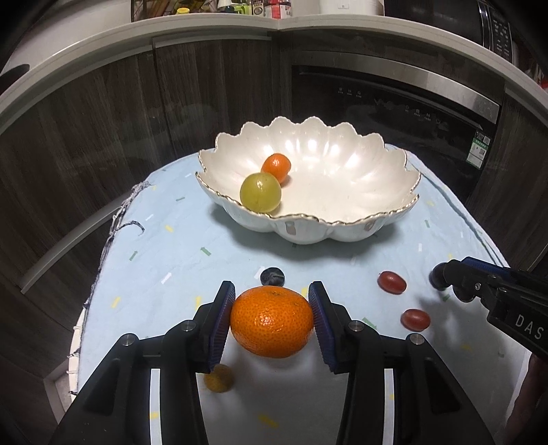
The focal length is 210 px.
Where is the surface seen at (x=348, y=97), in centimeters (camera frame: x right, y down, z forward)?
(20.8, -36.5, 45.1)

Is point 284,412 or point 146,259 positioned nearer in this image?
point 284,412

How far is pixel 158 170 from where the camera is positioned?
36.1cm

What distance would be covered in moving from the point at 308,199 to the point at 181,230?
0.551 feet

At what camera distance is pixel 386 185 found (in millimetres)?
261

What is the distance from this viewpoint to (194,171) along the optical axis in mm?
347

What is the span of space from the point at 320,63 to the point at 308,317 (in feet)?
2.05

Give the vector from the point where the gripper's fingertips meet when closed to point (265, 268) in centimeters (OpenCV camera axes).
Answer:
(-0.5, 0.0, 7.4)

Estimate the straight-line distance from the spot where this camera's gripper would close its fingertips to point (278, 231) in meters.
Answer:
0.06

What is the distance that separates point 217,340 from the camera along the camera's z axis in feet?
0.24

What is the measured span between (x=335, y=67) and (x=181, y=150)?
46.5 cm

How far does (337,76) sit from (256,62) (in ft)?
0.77

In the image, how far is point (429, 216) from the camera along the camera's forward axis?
24.5 centimetres

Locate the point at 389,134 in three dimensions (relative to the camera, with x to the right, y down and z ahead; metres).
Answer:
(0.307, -0.258, 0.439)

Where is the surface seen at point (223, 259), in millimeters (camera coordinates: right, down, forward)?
(-50, 27, 213)

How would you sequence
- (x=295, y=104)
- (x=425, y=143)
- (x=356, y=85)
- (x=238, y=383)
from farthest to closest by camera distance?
(x=295, y=104) → (x=356, y=85) → (x=425, y=143) → (x=238, y=383)

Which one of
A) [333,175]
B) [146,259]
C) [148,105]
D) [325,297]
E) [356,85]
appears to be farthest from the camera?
[356,85]

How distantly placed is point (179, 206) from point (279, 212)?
0.14 m

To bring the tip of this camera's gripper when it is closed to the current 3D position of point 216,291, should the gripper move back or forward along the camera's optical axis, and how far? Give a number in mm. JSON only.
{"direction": "forward", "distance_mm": 56}

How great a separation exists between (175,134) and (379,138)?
1.451 feet

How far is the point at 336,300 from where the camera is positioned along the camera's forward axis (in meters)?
0.18

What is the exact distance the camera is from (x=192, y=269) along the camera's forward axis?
0.20m

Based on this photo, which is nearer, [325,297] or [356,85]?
[325,297]

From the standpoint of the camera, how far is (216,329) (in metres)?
0.07

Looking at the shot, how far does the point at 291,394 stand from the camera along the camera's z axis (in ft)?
0.40

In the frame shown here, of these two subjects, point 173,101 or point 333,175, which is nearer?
point 333,175

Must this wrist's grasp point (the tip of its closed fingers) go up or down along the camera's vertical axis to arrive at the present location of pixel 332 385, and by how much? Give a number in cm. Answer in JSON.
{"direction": "down", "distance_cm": 8.0}
